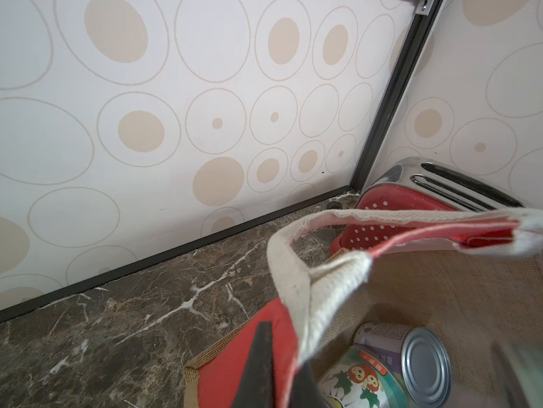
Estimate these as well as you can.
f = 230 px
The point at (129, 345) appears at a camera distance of 12.5 inches.
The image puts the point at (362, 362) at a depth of 10.3 inches.
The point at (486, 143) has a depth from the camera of 17.2 inches.
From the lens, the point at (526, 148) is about 15.4 inches away.
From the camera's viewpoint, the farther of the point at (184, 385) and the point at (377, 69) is the point at (377, 69).
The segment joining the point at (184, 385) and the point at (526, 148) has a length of 25.5 inches.
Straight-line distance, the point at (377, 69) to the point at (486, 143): 10.1 inches.
